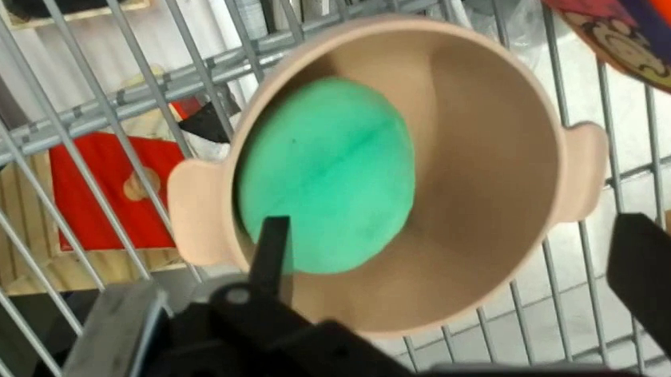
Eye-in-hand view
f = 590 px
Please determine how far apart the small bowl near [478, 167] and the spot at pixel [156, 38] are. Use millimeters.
460 mm.
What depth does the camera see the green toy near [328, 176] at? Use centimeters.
20.3 cm.
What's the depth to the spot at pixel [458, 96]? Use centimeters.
24.2 cm.
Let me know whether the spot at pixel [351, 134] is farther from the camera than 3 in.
Yep.
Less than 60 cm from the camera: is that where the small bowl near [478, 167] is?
Yep.
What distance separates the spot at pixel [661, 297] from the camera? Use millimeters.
135 mm.
